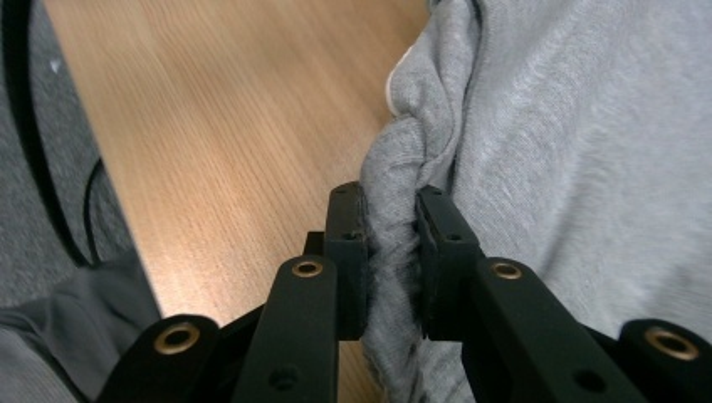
Which one is closer up, the waistband at column 395, row 168 or the point at column 141, row 37? -> The waistband at column 395, row 168
What's the depth of the point at column 358, row 329 in this frame? -> Approximately 8.4 cm
From this vantage point, how far off is the point at column 655, row 146? -> Approximately 16.1 cm
Need the farther of the point at column 585, row 262 and the point at column 301, row 318 from the camera. -> The point at column 585, row 262
Could you tell me how far apart the point at column 247, row 167 and the waistband at column 395, row 168 really are? -> Approximately 6.5 cm
Say which is nearer to the lens: the point at column 247, row 167 or the point at column 73, row 192. -> The point at column 247, row 167
